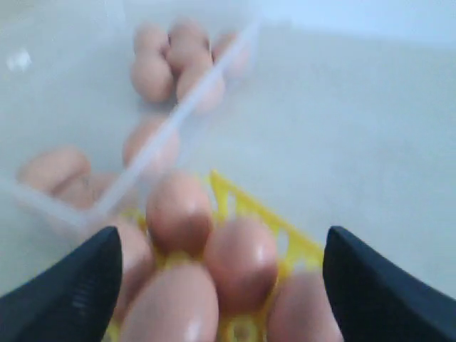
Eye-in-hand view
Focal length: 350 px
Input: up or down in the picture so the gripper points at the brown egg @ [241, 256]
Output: Direction: down.
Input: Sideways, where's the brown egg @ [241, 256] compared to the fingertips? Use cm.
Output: Looks like 0.8 cm right.
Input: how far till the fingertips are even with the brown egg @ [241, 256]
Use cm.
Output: Something like 4.4 cm.
